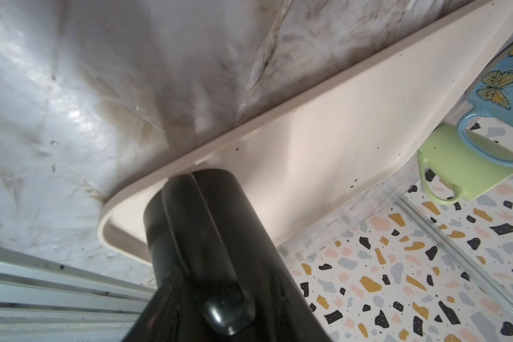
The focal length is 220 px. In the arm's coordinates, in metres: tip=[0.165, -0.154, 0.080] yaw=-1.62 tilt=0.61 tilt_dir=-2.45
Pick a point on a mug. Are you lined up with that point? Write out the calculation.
Mug: pixel (463, 169)
Spot straight below the gripper: (226, 284)
Error right in the picture ≈ 0.397 m
Error up in the picture ≈ -0.160 m, after correcting for the viewing angle (in raw pixels, the point is above the landing spot)
Picture right, in the arm's axes = (cos(yaw), sin(yaw)) = (cos(-1.62), sin(-1.62)) = (-0.049, -0.999)
Picture up, in the arm's axes = (-sin(yaw), cos(yaw)) = (0.999, -0.049)
Move = error right * picture right + error up * picture up = 0.397 * (-0.049, -0.999) + (-0.160) * (0.999, -0.049) = (-0.179, -0.389) m
Target = tip + move = (0.165, -0.154) + (-0.179, -0.389) = (-0.014, -0.543) m
Length of the move = sqrt((-0.179)^2 + (-0.389)^2) = 0.428 m
Lined up (within 0.02 m)? 0.428 >= 0.02, so no
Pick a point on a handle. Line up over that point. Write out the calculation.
Handle: pixel (227, 305)
Spot straight below the gripper: (226, 284)
Error right in the picture ≈ -0.004 m
Error up in the picture ≈ 0.016 m, after correcting for the viewing angle (in raw pixels, the point is below the landing spot)
Picture right, in the arm's axes = (cos(yaw), sin(yaw)) = (cos(-1.62), sin(-1.62)) = (-0.049, -0.999)
Picture up, in the arm's axes = (-sin(yaw), cos(yaw)) = (0.999, -0.049)
Move = error right * picture right + error up * picture up = -0.004 * (-0.049, -0.999) + 0.016 * (0.999, -0.049) = (0.016, 0.003) m
Target = tip + move = (0.165, -0.154) + (0.016, 0.003) = (0.181, -0.151) m
Length of the move = sqrt(0.016^2 + 0.003^2) = 0.016 m
Lined up before moving (within 0.02 m)? 0.016 < 0.02, so yes
